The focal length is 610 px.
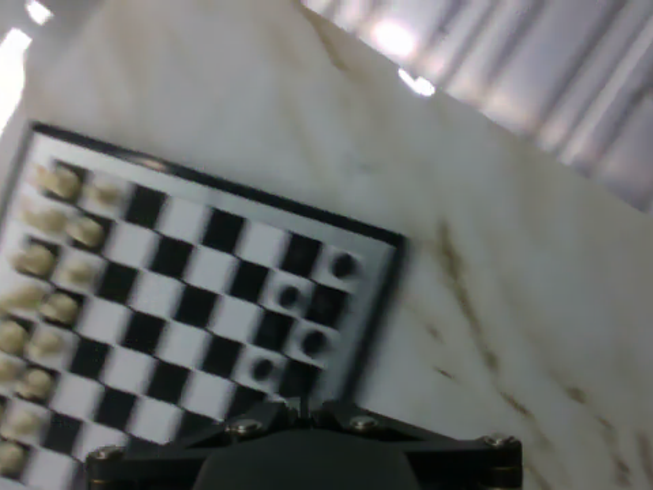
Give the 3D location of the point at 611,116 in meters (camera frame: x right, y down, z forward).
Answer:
(0.164, -0.074, 0.357)

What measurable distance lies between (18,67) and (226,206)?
5.70 inches

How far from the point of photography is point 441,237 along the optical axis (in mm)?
355

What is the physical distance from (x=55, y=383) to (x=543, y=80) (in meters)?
0.323

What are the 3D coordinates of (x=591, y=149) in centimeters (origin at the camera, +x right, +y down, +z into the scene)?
(15.2, -5.5, 35.8)

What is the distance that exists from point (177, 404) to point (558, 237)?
0.772ft

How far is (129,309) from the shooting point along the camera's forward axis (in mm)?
338

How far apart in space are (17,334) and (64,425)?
0.057 m

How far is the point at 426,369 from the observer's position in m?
0.357

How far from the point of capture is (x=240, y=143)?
1.153 feet

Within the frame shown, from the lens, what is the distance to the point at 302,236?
33.8 cm

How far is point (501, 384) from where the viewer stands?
1.176 ft

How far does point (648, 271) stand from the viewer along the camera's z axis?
35.9cm

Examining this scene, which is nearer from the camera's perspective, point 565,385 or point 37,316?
point 37,316

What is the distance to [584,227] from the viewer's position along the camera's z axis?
35.7 centimetres

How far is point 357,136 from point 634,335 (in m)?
0.196

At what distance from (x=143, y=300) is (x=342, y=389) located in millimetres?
120

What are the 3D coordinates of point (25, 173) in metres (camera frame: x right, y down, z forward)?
(-0.172, -0.041, 0.349)

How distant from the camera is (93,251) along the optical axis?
1.105 ft
